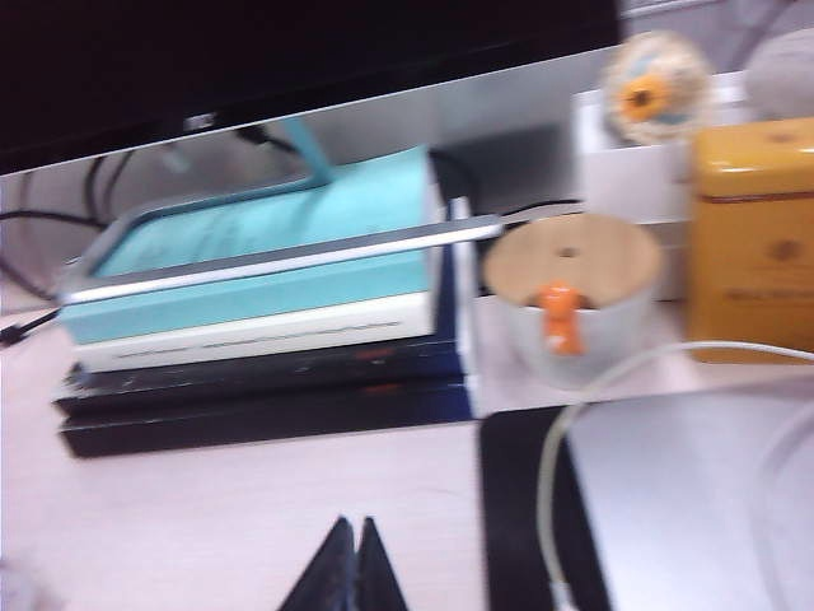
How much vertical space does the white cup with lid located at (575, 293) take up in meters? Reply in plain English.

It stands 0.094 m high.

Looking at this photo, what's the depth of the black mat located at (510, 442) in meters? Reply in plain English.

Around 0.345 m.

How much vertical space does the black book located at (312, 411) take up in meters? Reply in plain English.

It stands 0.029 m high.

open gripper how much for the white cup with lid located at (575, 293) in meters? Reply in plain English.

Best guess: 0.099 m.

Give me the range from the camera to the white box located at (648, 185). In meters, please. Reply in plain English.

Estimated at 0.372 m.

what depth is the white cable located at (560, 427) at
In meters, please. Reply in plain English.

Estimated at 0.320 m.

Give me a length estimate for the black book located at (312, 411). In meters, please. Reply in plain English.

Around 0.282 m long.

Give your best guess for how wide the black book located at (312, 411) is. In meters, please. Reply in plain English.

0.031 m wide.

